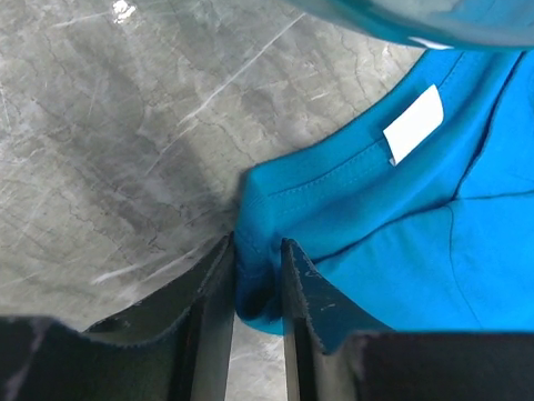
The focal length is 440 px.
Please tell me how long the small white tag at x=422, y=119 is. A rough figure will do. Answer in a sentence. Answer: The longest side of the small white tag at x=422, y=119 is approximately 3 cm.
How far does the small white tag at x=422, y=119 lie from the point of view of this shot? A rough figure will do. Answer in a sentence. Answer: Judging by eye, the small white tag at x=422, y=119 is 16 cm from the camera.
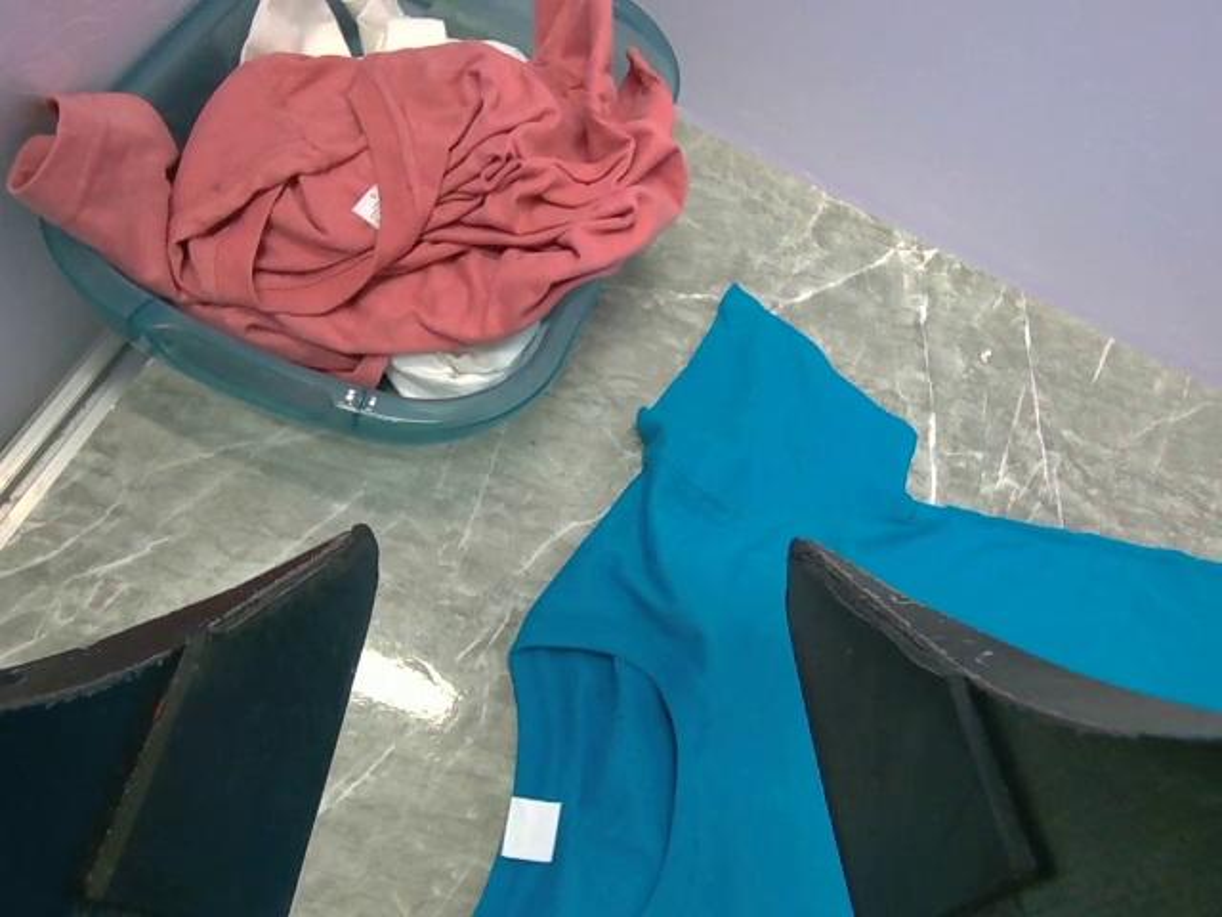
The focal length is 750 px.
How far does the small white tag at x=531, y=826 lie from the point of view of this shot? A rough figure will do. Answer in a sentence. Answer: Judging by eye, the small white tag at x=531, y=826 is 34 cm from the camera.
